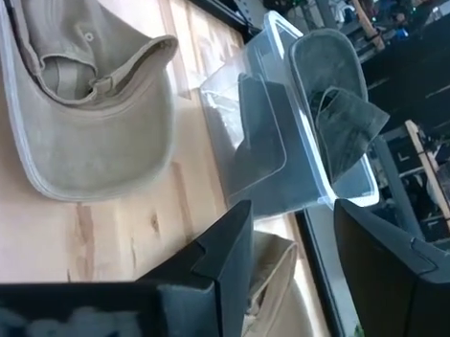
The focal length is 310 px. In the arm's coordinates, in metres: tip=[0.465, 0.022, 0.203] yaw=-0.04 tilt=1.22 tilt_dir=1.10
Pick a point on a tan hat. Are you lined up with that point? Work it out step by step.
Tan hat: at (87, 84)
Where the gripper would land if lowered vertically: (60, 310)
Gap right in the picture ≈ -0.056 m, ignoring height (the point only appears right of the landing spot because of the viewpoint)
Gap up in the picture ≈ 0.185 m
Picture right, in the arm's axes = (cos(yaw), sin(yaw)) = (cos(-0.04), sin(-0.04)) = (0.999, -0.040)
Picture up, in the arm's axes = (-sin(yaw), cos(yaw)) = (0.040, 0.999)
Move = gap right * picture right + gap up * picture up = -0.056 * (0.999, -0.040) + 0.185 * (0.040, 0.999) = (-0.049, 0.187) m
New position = tip + move = (0.465, 0.022) + (-0.049, 0.187) = (0.416, 0.209) m
Length of the move = sqrt((-0.049)^2 + 0.187^2) = 0.193 m
Lined up (within 0.02 m)? 0.193 >= 0.02, so no
